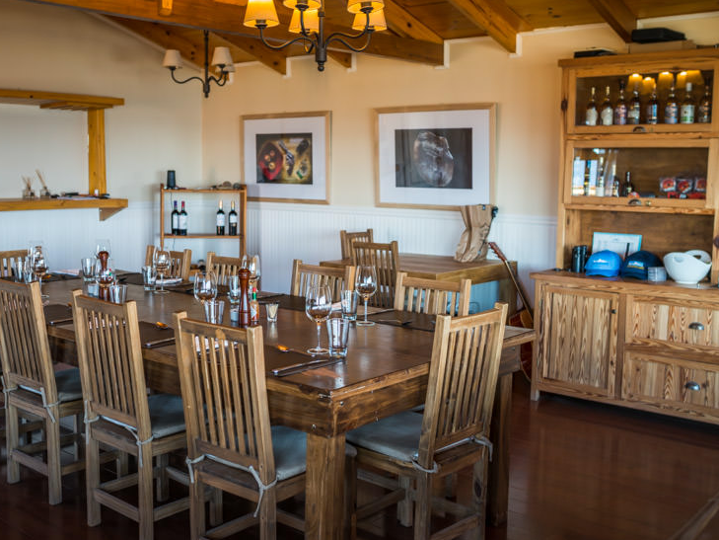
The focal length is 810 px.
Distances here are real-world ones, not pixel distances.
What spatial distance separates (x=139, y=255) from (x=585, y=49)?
14.4 feet

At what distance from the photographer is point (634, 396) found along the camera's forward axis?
4913 millimetres

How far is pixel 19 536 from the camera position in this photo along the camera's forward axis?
3217mm

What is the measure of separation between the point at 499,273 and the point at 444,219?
715 mm

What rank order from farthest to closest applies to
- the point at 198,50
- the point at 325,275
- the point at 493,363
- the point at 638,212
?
the point at 198,50 > the point at 638,212 > the point at 325,275 > the point at 493,363

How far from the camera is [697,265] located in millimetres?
4845

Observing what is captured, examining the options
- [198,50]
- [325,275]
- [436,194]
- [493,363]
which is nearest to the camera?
[493,363]

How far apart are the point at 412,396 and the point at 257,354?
2.19ft

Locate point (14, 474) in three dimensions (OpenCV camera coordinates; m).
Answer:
(-1.63, 0.97, 3.75)

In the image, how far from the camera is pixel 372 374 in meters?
2.77

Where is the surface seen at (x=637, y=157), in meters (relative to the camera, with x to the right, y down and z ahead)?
(1.82, -0.74, 5.33)

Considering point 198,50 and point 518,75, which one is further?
point 198,50

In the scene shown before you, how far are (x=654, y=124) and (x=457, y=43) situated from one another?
1.86 meters

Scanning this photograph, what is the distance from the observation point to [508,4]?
5576 millimetres

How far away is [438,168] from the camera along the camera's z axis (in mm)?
6402

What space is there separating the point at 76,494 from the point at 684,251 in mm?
3948

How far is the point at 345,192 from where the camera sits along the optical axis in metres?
7.08

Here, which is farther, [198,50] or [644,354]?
[198,50]

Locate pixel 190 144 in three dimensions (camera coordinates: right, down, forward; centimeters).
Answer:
(-169, -126, 802)

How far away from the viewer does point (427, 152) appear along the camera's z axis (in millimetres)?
6468

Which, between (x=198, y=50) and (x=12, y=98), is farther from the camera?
(x=198, y=50)

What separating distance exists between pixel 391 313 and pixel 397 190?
9.91 feet

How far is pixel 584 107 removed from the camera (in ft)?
17.2
